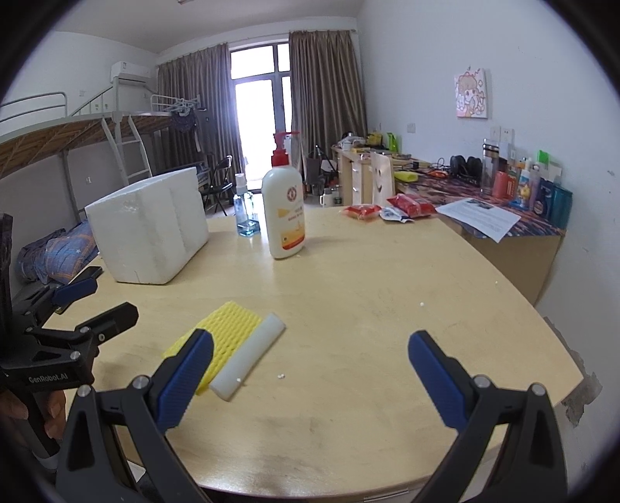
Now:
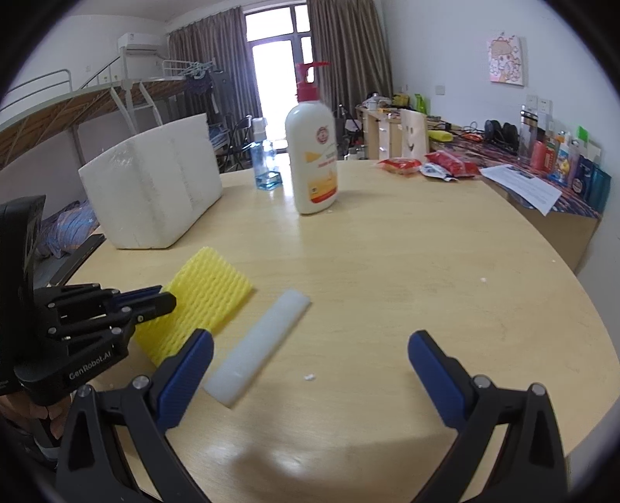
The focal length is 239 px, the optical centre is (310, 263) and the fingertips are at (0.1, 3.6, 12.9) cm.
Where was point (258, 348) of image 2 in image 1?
[247, 357]
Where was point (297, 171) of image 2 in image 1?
[271, 224]
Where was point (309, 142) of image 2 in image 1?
[281, 200]
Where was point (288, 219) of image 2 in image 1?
[265, 264]
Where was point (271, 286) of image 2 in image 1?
[254, 315]
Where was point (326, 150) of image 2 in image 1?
[295, 206]
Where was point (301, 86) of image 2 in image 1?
[276, 153]
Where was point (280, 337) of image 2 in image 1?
[263, 350]
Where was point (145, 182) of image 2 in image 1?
[149, 228]
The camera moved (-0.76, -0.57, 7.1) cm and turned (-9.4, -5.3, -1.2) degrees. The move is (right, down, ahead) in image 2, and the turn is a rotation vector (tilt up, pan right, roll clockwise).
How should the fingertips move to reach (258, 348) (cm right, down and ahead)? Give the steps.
Same point in image 1: (247, 357)
Lens distortion: too large to triangulate
Depth by eye ≈ 16.4 cm
Right of the camera ≈ -3.8 cm
Down from the camera ≈ 6.2 cm
From the fingertips = (right, down, depth) - fingertips = (-3.8, 6.2, 16.4) - (0.1, 3.6, 12.9) = (-3.9, 2.6, 3.5) cm
Would the fingertips close on that exact spot? no
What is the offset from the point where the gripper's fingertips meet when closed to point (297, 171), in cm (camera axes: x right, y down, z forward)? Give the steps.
Same point in image 1: (271, 224)
Lens distortion: too large to triangulate
Depth by eye ≈ 27.3 cm
Right of the camera ≈ -1.5 cm
Down from the camera ≈ -11.1 cm
From the fingertips = (right, down, depth) - fingertips = (-1.5, -11.1, 27.3) - (0.1, 3.6, 12.9) = (-1.6, -14.7, 14.4) cm
Would the fingertips close on that exact spot? no
